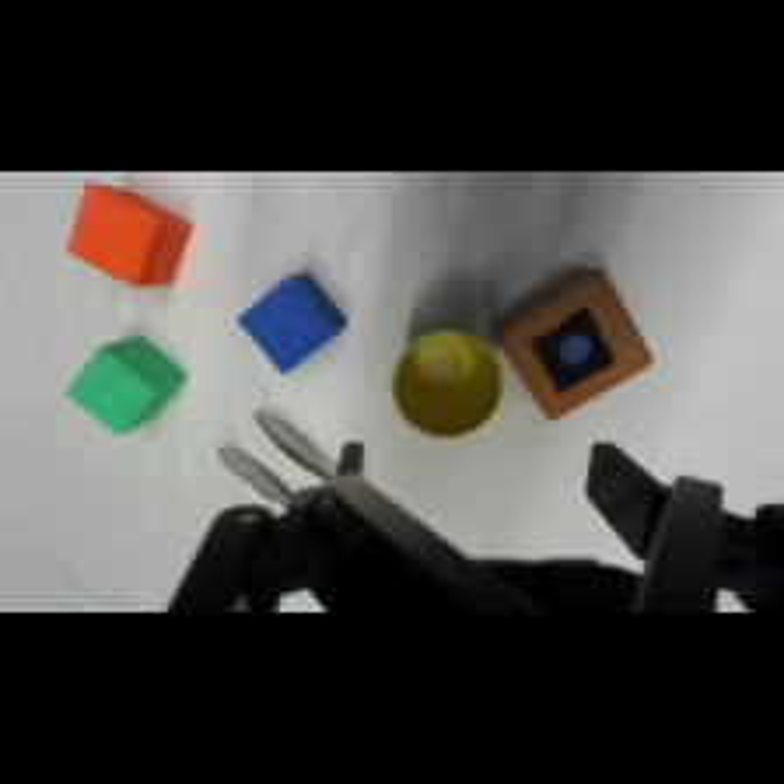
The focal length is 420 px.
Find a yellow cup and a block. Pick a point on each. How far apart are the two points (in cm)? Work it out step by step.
Yellow cup: pixel (446, 386), depth ≈ 37.4 cm
Block: pixel (124, 236), depth ≈ 31.0 cm
Offset across the image ≈ 26.7 cm
Depth offset = 37.4 - 31.0 = 6.4 cm
Straight-line distance = sqrt(offset across the image^2 + depth offset^2) = sqrt(26.7^2 + 6.4^2) = 27.5 cm
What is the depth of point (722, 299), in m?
0.342
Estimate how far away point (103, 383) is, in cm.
34.2
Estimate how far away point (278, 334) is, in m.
0.324
